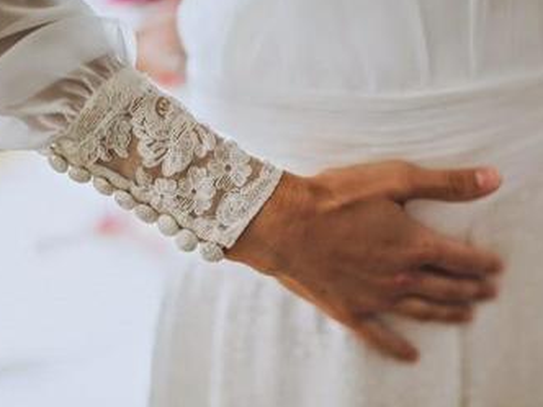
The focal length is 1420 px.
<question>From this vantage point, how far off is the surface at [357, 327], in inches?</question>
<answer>It's roughly 36.6 in from the lens.</answer>
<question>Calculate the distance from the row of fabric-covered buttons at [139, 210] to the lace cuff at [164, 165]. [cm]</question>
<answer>Best guess: 3.2 cm.</answer>
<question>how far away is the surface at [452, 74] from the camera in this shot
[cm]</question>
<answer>The camera is 91.2 cm from the surface at [452, 74].</answer>
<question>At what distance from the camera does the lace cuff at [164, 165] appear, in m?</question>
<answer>0.858 m from the camera.</answer>
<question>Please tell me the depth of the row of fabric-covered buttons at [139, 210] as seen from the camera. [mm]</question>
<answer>Its depth is about 865 mm.</answer>
